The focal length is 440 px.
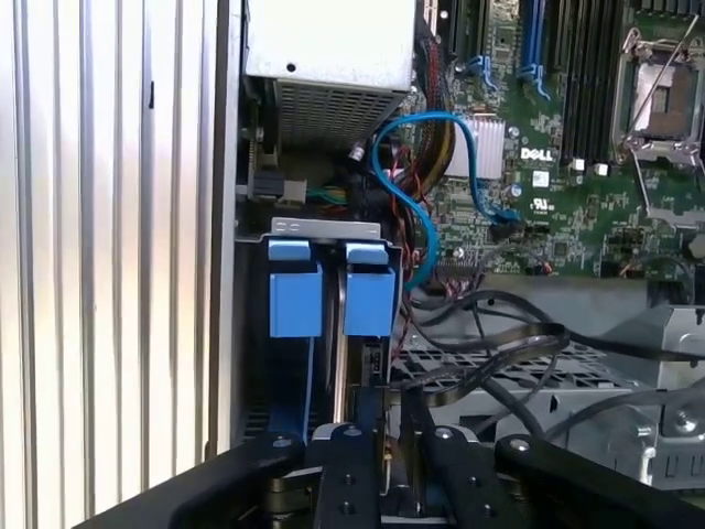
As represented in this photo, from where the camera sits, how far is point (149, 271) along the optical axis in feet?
1.012

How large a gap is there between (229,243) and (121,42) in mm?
226

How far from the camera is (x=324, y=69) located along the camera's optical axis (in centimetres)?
15.8

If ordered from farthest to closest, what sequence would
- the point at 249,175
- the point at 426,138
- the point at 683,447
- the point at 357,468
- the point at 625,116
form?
the point at 625,116 → the point at 683,447 → the point at 426,138 → the point at 249,175 → the point at 357,468

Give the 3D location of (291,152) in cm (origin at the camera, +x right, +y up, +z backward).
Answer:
(-4.1, 8.0, -29.6)

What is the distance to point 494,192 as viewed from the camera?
0.326 meters

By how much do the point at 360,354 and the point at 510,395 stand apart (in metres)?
0.124

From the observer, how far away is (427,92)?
0.794 feet

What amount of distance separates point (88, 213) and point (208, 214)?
0.080 m

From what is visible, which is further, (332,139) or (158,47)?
(158,47)

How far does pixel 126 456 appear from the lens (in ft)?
1.038

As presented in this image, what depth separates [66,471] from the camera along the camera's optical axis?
0.309 m

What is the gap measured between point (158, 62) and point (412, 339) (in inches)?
10.62

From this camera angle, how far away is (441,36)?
0.996 ft

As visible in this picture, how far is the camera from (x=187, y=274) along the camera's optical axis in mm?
314

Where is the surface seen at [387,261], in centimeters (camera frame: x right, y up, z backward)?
(1.4, 0.3, -17.5)

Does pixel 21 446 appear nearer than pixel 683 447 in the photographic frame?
No

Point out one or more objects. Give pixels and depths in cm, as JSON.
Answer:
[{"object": "disk", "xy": [350, 332], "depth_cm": 17.9}]
